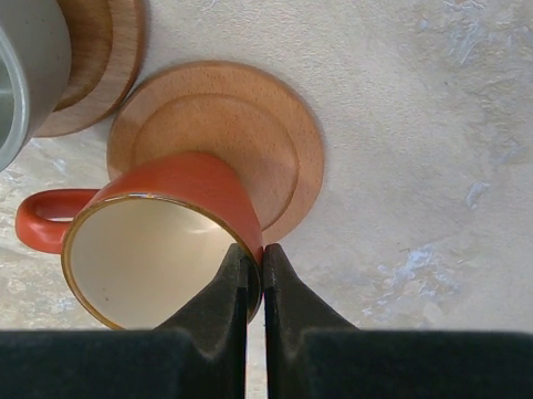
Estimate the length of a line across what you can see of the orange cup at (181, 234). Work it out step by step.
Actual size ≈ 6.4 cm
Edges: (63, 269), (255, 214)
Size in the image = √((255 − 63)² + (269 − 214)²) = 200 px
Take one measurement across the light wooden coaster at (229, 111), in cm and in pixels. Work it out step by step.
Actual size ≈ 8.3 cm
Edges: (128, 100), (320, 181)
Size in the image = √((320 − 128)² + (181 − 100)²) = 208 px
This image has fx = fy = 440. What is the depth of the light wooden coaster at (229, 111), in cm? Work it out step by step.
Distance from the camera = focal length × actual size / size in the image = 440 × 8.3 / 208 = 17.6 cm
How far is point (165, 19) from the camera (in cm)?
15.4
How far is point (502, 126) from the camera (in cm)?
18.0
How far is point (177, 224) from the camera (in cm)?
17.9
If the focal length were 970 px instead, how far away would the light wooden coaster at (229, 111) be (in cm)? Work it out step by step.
Distance from the camera = focal length × actual size / size in the image = 970 × 8.3 / 208 = 38.7 cm
